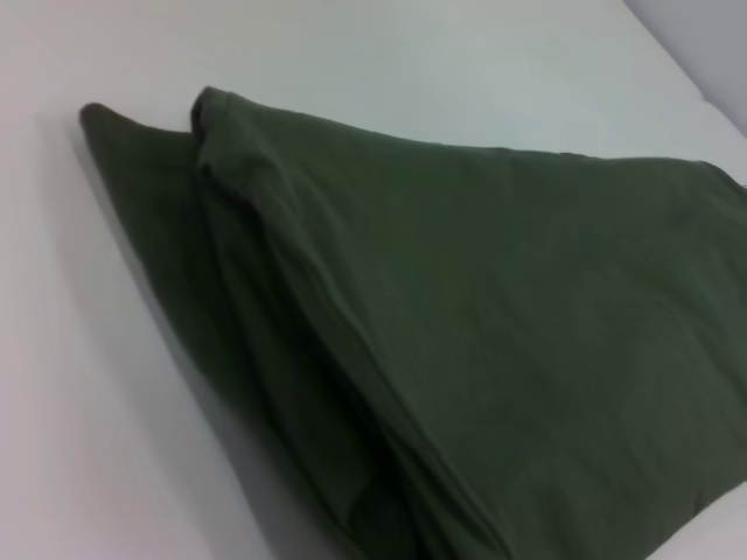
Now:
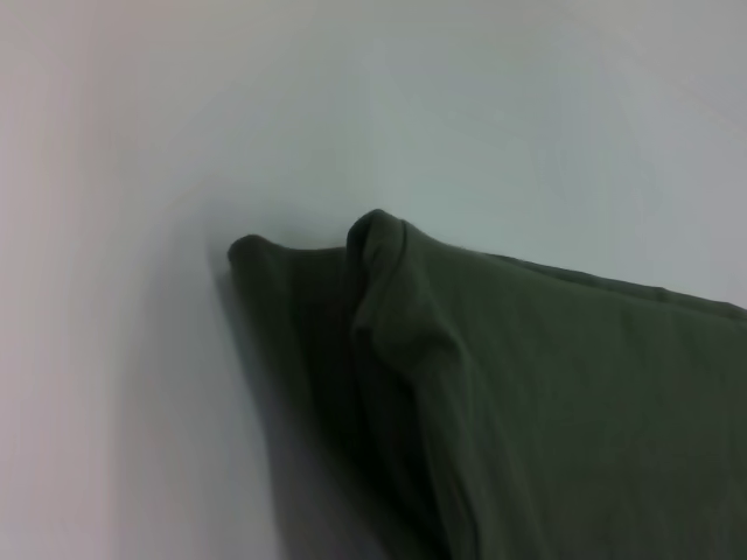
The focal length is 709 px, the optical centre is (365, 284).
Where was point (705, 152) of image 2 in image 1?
[561, 101]
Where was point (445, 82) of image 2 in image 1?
[289, 95]
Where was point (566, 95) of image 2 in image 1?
[412, 81]
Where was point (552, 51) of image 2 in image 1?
[389, 48]
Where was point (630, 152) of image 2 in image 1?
[486, 117]
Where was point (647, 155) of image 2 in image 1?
[503, 117]
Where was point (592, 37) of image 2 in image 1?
[426, 27]
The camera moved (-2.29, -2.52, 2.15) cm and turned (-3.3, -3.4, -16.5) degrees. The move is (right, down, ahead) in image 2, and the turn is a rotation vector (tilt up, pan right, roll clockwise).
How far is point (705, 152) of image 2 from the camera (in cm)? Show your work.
Match in image 1: (561, 101)
Lens distortion: small
Corrected for the turn = (561, 101) rotated by (3.3, 3.4, 16.5) degrees = (662, 125)
Shift in x = 662 - 705 = -43 px
Pixels from centre = 662 - 365 = 297 px
Depth = (focal length × move right - pixels from centre × move ahead) / shift = (709 × (-2.29) - 297 × 2.15) / (-43) = (-1623.61 - 638.55) / (-43) = -2262.16 / (-43) = 52.6 cm
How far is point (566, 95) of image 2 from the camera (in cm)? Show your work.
Match in image 1: (412, 81)
Lens distortion: small
Corrected for the turn = (412, 81) rotated by (3.3, 3.4, 16.5) degrees = (518, 63)
Shift in x = 518 - 566 = -48 px
Pixels from centre = 518 - 365 = 153 px
Depth = (focal length × move right - pixels from centre × move ahead) / shift = (709 × (-2.29) - 153 × 2.15) / (-48) = (-1623.61 - 328.95) / (-48) = -1952.56 / (-48) = 40.7 cm
